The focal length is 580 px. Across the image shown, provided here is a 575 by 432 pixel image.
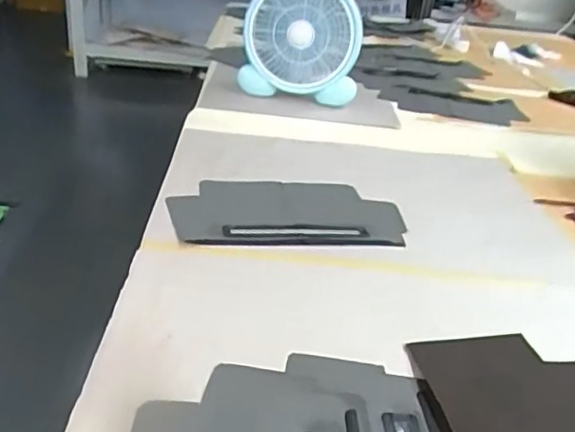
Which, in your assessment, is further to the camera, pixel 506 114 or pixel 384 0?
pixel 384 0

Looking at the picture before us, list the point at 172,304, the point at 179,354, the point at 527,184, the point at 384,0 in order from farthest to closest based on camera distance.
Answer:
the point at 384,0 > the point at 527,184 > the point at 172,304 > the point at 179,354

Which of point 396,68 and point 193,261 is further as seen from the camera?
point 396,68

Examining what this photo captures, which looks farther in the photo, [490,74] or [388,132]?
[490,74]

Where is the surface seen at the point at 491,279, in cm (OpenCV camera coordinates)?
(22.3, 6.9, 62.9)

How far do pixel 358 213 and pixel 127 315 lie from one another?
1.070ft

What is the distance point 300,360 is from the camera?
48.8cm

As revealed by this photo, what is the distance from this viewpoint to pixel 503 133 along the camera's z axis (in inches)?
39.43

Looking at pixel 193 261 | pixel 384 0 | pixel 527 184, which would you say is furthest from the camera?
pixel 384 0

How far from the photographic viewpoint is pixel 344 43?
1.015m

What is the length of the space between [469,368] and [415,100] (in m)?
0.691

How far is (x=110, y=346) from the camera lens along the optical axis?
1.587ft

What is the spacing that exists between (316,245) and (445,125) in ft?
1.546

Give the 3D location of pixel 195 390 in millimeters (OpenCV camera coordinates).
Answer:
(-71, 134, 444)

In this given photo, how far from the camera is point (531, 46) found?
4.848ft

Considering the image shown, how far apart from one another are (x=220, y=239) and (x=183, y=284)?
9.6 cm

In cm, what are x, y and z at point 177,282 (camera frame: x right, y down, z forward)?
(-10.9, 6.5, 56.9)

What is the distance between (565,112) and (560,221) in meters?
0.421

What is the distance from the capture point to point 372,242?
2.211 ft

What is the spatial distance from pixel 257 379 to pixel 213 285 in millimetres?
127

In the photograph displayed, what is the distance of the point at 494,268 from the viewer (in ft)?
2.125

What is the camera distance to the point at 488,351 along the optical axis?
0.527 m

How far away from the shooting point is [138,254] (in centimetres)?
60.1
